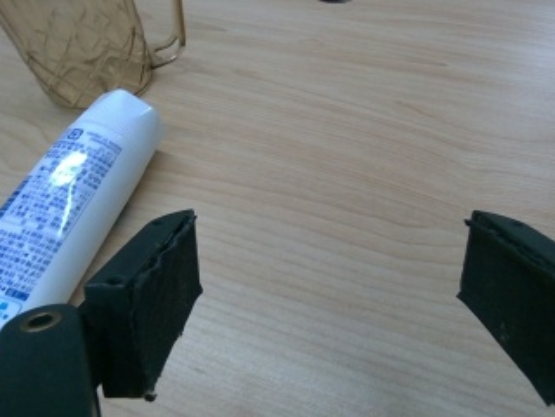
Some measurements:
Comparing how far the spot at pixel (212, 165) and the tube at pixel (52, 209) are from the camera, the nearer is the tube at pixel (52, 209).
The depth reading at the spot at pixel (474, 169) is twenty centimetres.
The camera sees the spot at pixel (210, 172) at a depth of twenty-one centimetres.
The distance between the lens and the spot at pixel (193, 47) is thirty centimetres.
